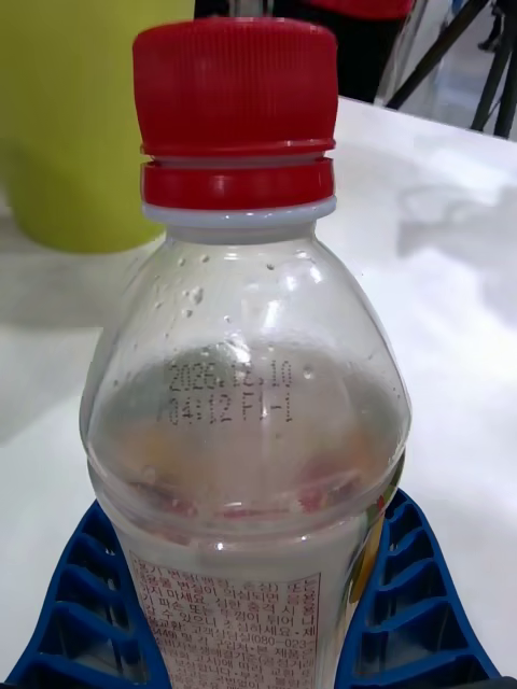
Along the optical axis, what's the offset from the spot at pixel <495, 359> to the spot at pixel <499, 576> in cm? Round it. -12 centimeters
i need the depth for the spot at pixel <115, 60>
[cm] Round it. 27 centimeters
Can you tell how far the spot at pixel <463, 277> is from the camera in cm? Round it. 43 centimeters
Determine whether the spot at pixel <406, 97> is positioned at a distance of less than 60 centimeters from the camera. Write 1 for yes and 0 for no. 0
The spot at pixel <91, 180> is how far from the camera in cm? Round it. 33 centimeters
